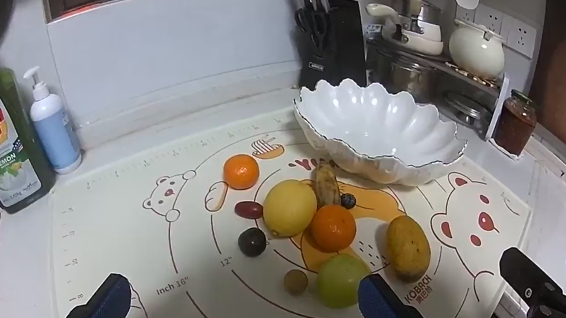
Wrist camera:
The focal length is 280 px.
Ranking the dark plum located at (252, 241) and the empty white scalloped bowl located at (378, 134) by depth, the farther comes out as the empty white scalloped bowl.
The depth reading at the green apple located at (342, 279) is 212 mm.
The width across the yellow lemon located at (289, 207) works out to 55 mm.
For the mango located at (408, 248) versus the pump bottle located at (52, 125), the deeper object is the pump bottle.
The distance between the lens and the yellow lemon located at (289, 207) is 266 mm.
